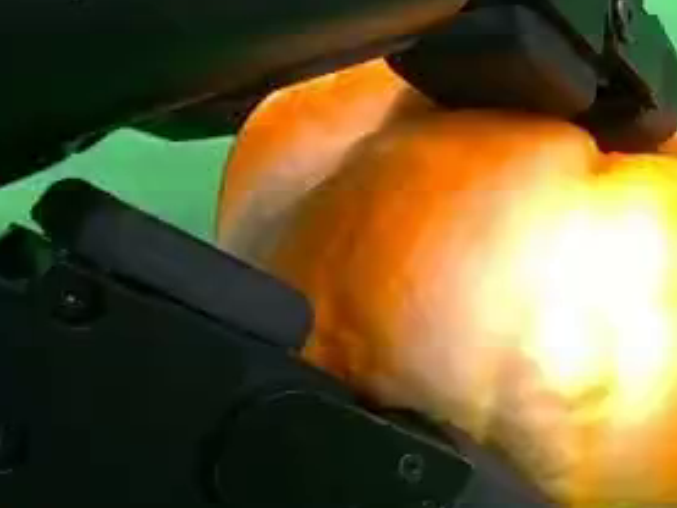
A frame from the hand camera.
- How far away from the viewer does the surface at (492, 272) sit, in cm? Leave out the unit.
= 11.7
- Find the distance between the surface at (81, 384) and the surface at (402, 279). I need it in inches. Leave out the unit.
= 1.8
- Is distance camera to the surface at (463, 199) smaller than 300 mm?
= Yes.
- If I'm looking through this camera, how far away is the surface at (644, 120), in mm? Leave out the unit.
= 136
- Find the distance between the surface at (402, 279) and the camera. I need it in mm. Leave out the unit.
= 118
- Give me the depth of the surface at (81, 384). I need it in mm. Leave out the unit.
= 85
